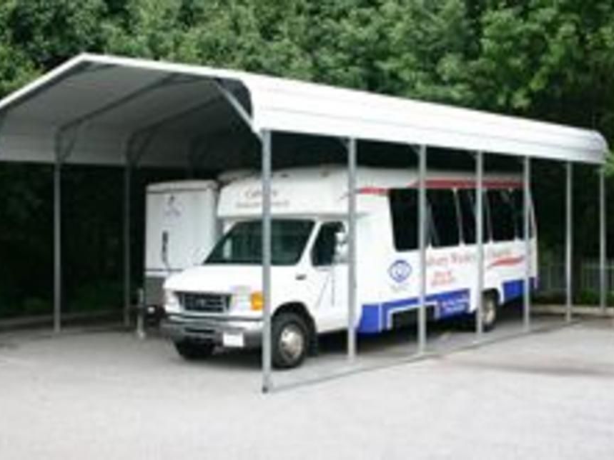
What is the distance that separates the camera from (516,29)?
20391mm

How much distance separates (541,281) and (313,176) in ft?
33.5

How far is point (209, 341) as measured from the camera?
15204mm

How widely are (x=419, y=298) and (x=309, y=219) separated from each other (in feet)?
7.20

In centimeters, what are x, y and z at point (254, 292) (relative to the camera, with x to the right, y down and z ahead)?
(-68, 81, 1464)

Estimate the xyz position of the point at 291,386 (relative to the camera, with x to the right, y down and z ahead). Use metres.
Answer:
(-0.19, 1.88, 13.58)

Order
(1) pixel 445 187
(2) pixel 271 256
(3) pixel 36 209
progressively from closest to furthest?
(2) pixel 271 256 → (1) pixel 445 187 → (3) pixel 36 209

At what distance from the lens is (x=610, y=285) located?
24.6 metres

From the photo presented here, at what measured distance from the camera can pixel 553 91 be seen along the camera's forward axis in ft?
71.9

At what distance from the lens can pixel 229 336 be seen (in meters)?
14.7

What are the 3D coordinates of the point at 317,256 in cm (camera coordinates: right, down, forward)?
(14, 37, 1576)

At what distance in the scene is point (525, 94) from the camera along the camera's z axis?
20928 mm

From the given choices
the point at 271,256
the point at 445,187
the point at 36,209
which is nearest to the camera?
the point at 271,256

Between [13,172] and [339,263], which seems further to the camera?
[13,172]

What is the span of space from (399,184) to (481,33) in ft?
19.8

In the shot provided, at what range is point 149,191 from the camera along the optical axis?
19.6 metres

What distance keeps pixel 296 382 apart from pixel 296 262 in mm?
2157

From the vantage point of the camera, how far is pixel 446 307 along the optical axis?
59.8 ft

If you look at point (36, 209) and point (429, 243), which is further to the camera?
point (36, 209)

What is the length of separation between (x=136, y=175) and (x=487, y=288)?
851cm

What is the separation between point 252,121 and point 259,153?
964 centimetres

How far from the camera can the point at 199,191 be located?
18344mm

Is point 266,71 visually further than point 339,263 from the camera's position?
Yes
